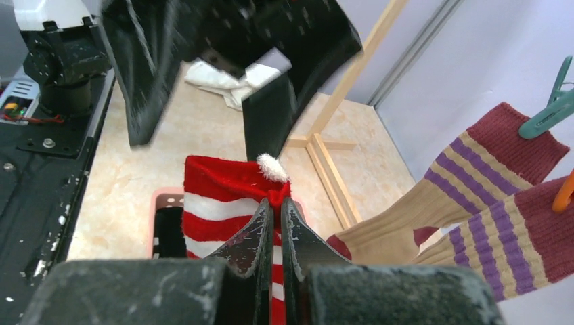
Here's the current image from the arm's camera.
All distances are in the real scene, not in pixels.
Between the point at column 384, row 165 and the point at column 95, row 116, the distance is 63.7 cm.
For the point at column 124, row 50 versus the point at column 112, row 75, closer to the camera is the point at column 124, row 50.
The point at column 442, row 40 lies at roughly 77.8 cm from the camera.
Between the point at column 384, row 165 and the point at column 209, row 137, the one closer to the camera is the point at column 209, row 137.
The real-world distance between the point at column 124, row 50 and the point at column 112, row 75 is approximately 49.0 cm.
The image puts the point at column 95, row 116 at a depth of 48.2 cm.
Relative to the camera, the point at column 49, row 224 sits at a depth of 35.3 cm.
